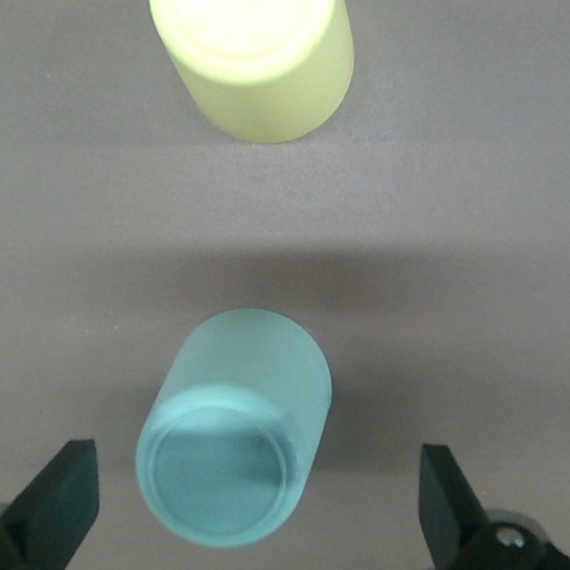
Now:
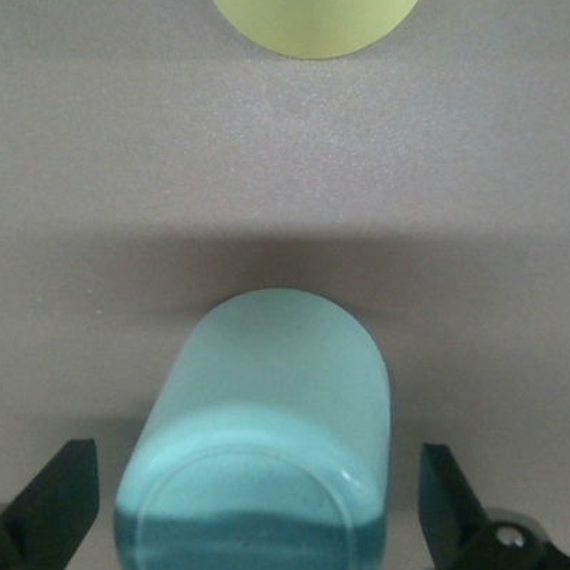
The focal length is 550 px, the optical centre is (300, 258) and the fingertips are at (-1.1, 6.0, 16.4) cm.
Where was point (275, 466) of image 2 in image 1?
[241, 423]
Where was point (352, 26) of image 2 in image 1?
[292, 125]
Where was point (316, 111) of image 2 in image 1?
[272, 179]
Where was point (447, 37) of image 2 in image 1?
[364, 126]
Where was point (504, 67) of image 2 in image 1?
[405, 146]
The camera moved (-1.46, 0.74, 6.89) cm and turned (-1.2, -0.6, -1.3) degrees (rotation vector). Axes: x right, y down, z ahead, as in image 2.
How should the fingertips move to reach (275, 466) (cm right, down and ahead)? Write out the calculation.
Same point in image 1: (241, 423)
Lens distortion: small
With the camera's turn undone = (241, 423) rotated by (1.2, 0.6, 1.3) degrees = (244, 409)
Disparity in y = 409 - 466 = -57 px
Pixels from centre = 409 - 258 = 151 px
Depth = (focal length · move down - pixels from centre · move ahead) / disparity = (550 · 0.74 - 151 · 6.89) / (-57) = (407 - 1040.39) / (-57) = -633.39 / (-57) = 11.1 cm
Right of the camera = (x - centre x) · depth / focal length = (275 - 300) · 11.1 / 550 = -0.5 cm
Down from the camera = (y - centre y) · depth / focal length = (466 - 258) · 11.1 / 550 = 4.2 cm
Offset = (right, down, depth) - fingertips = (-0.5, 4.2, 11.1) - (-1.1, 6.0, 16.4) = (0.6, -1.8, -5.3) cm
Between the fingers? no
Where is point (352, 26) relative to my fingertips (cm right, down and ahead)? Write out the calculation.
Same point in image 1: (292, 125)
Lens distortion: small
With the camera's turn undone = (292, 125) rotated by (1.2, 0.6, 1.3) degrees = (301, 113)
Disparity in y = 113 - 26 = 87 px
Pixels from centre = 113 - 258 = -145 px
Depth = (focal length · move down - pixels from centre · move ahead) / disparity = (550 · 0.74 - (-145) · 6.89) / 87 = (407 - (-999.05)) / 87 = 1406.05 / 87 = 16.2 cm
Right of the camera = (x - centre x) · depth / focal length = (352 - 300) · 16.2 / 550 = 1.5 cm
Down from the camera = (y - centre y) · depth / focal length = (26 - 258) · 16.2 / 550 = -6.8 cm
Offset = (right, down, depth) - fingertips = (1.5, -6.8, 16.2) - (-1.1, 6.0, 16.4) = (2.6, -12.8, -0.2) cm
Between the fingers? no
